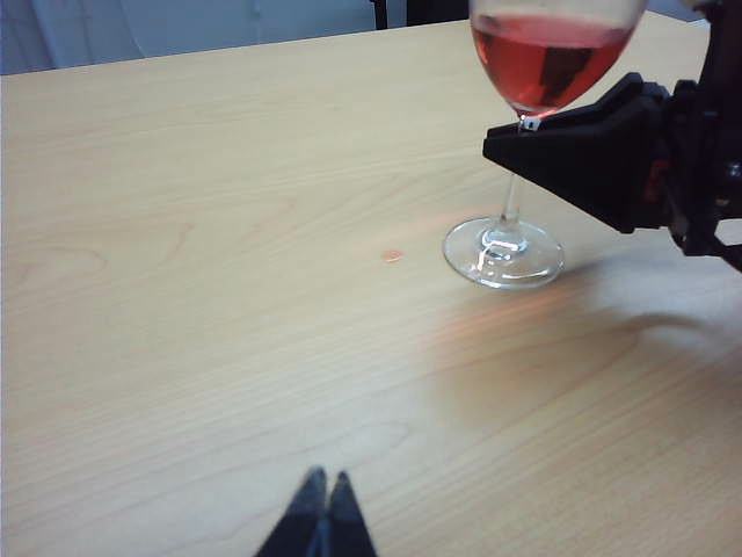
What is the depth value of the goblet seen at (504, 246)? A rough figure will do.
336 mm

What's the left-right separation from the fingertips to the goblet seen at (504, 246)? A rough figure will do.
86 mm to the right

